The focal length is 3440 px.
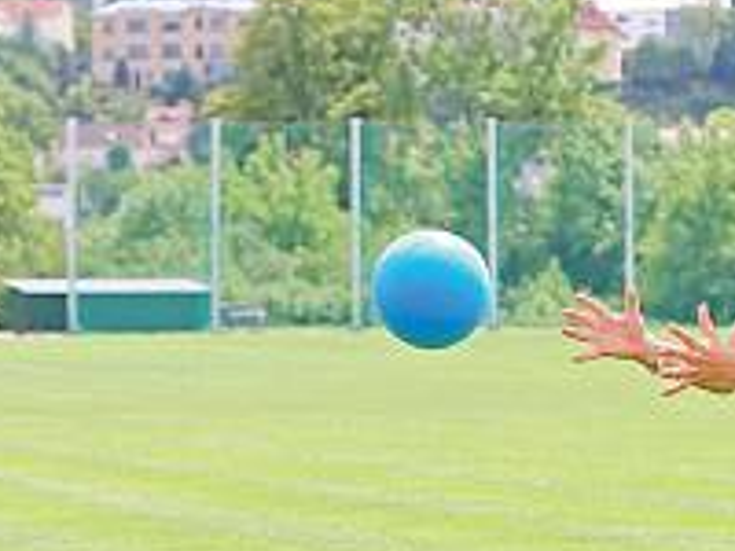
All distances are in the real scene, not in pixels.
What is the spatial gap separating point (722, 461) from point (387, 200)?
41991mm

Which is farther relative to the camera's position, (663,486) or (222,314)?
(222,314)

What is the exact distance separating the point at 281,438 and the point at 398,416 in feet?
11.1

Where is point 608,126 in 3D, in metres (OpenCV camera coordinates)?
(4.72, -2.92, 67.98)

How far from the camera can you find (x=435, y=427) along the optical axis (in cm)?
2895

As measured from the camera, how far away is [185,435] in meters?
28.4

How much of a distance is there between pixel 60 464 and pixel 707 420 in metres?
7.22

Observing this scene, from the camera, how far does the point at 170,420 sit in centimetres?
3074

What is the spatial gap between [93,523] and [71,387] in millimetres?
18566

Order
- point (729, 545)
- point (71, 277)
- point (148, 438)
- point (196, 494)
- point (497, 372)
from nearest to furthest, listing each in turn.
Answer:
1. point (729, 545)
2. point (196, 494)
3. point (148, 438)
4. point (497, 372)
5. point (71, 277)

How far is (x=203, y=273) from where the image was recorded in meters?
65.1

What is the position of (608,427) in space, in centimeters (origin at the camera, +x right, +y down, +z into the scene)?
(200, 127, 2876)

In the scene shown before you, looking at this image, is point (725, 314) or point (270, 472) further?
point (725, 314)

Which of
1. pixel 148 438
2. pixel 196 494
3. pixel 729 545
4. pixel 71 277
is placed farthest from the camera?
pixel 71 277

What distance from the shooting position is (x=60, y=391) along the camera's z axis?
37057 mm

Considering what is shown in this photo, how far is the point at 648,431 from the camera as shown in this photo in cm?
2821

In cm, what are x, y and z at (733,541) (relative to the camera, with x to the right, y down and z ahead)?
(190, 139, 1806)

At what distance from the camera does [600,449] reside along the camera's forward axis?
25800mm

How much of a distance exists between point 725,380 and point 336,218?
5630 centimetres

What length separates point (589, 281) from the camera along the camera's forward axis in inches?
2623

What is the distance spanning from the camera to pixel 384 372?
41.7 meters

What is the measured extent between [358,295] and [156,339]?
22.6 ft

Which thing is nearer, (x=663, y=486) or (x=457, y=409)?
(x=663, y=486)
